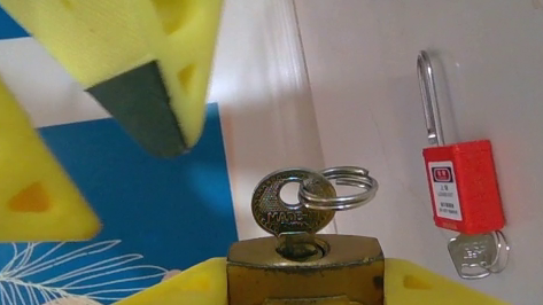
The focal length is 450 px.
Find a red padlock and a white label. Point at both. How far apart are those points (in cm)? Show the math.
Red padlock: at (462, 170), depth: about 22.2 cm
White label: at (445, 198), depth: about 23.7 cm
Offset in the image plane: about 1.7 cm
Depth offset = 23.7 - 22.2 = 1.5 cm
Straight-line distance = sqrt(offset in the image plane^2 + depth offset^2) = sqrt(1.7^2 + 1.5^2) = 2.3 cm
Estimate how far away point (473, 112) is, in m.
0.238
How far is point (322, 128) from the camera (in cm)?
58.6
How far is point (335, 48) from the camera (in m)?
0.472
